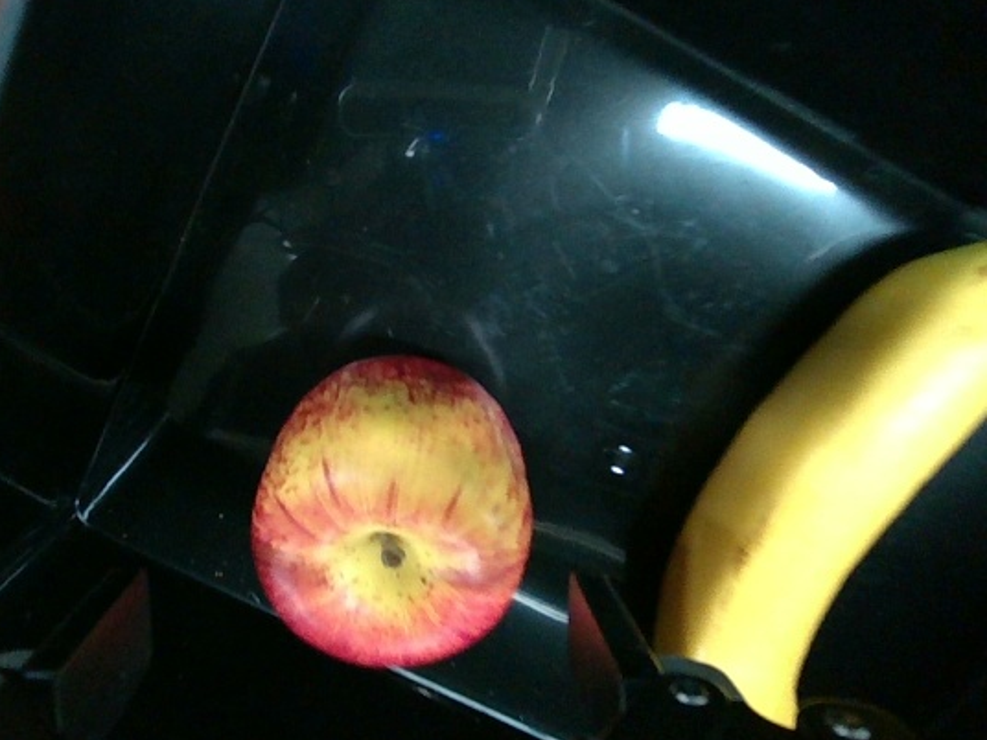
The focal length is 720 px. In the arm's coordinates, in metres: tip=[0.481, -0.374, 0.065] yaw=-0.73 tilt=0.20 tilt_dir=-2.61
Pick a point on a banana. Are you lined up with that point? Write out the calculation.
Banana: pixel (831, 525)
Going straight down, the gripper lands at: (359, 606)
Offset right in the image ~ 0.119 m
Offset up in the image ~ 0.006 m
Image right, in the arm's axes = (cos(yaw), sin(yaw)) = (cos(-0.73), sin(-0.73)) = (0.745, -0.667)
Image up, in the arm's axes = (-sin(yaw), cos(yaw)) = (0.667, 0.745)
Move = offset right * image right + offset up * image up = 0.119 * (0.745, -0.667) + 0.006 * (0.667, 0.745) = (0.093, -0.075) m
New position = tip + move = (0.481, -0.374) + (0.093, -0.075) = (0.574, -0.449) m
Distance to move = sqrt(0.093**2 + (-0.075)**2) = 0.119 m
Lined up (within 0.02 m)? 0.119 >= 0.02, so no
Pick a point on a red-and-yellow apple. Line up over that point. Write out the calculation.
Red-and-yellow apple: pixel (393, 507)
Going straight down, the gripper lands at: (359, 606)
Offset right in the image ~ 0.009 m
Offset up in the image ~ 0.026 m
Image right, in the arm's axes = (cos(yaw), sin(yaw)) = (cos(-0.73), sin(-0.73)) = (0.745, -0.667)
Image up, in the arm's axes = (-sin(yaw), cos(yaw)) = (0.667, 0.745)
Move = offset right * image right + offset up * image up = 0.009 * (0.745, -0.667) + 0.026 * (0.667, 0.745) = (0.024, 0.013) m
New position = tip + move = (0.481, -0.374) + (0.024, 0.013) = (0.505, -0.361) m
Distance to move = sqrt(0.024**2 + 0.013**2) = 0.027 m
Lined up already (within 0.02 m)? 0.027 >= 0.02, so no
